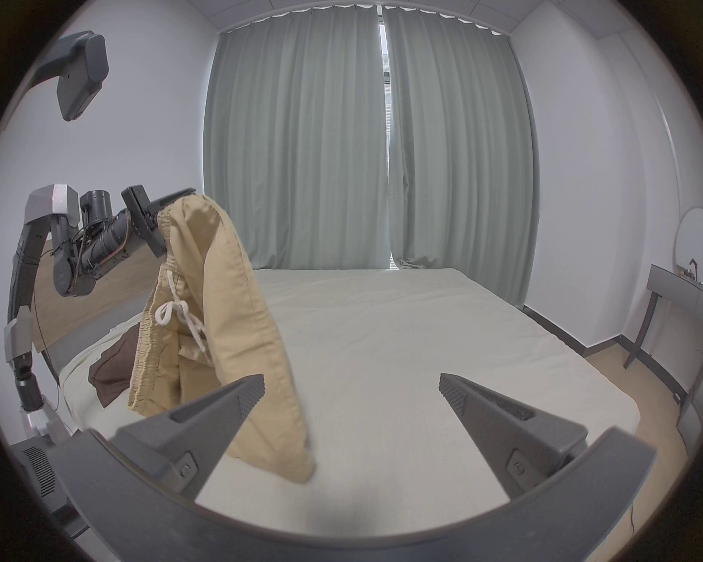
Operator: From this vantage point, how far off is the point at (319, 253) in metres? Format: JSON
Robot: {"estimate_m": 1.47}
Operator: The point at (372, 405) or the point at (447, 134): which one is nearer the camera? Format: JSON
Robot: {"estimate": "point at (372, 405)"}
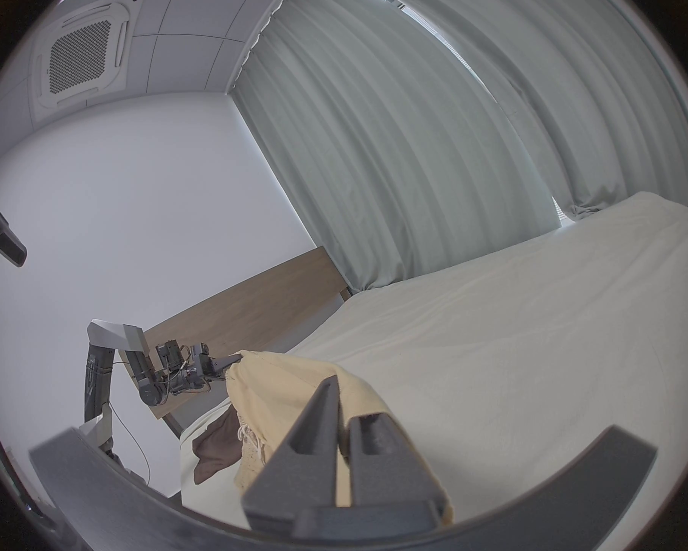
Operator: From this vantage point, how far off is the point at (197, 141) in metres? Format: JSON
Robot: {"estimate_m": 1.14}
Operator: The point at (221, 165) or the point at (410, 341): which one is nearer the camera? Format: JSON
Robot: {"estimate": "point at (410, 341)"}
